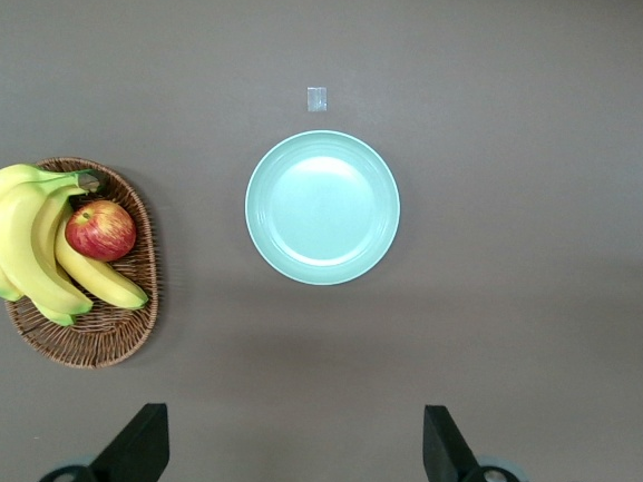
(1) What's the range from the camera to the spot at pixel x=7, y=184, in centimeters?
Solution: 48.4 centimeters
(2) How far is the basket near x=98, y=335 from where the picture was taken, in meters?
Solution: 0.598 meters
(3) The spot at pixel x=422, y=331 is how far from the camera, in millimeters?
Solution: 595 millimeters
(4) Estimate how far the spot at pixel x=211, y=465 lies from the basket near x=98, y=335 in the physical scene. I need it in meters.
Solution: 0.250 meters
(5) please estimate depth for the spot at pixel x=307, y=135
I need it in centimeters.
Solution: 54.6 centimeters
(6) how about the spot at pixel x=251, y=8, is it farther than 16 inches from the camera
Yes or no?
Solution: Yes
